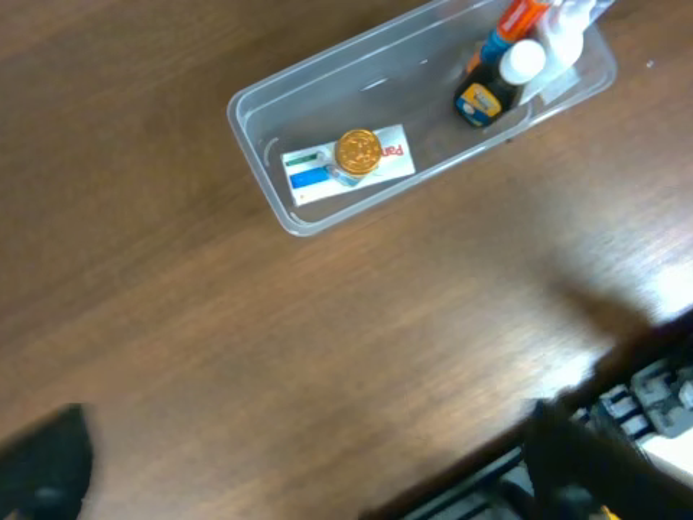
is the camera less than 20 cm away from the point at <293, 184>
nope
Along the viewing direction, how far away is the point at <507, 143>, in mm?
509 mm
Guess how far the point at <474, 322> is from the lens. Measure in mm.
487 mm
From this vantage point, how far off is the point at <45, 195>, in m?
0.452 m
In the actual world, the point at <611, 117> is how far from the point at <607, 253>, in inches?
5.8 in
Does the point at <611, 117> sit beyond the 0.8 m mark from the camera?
nope
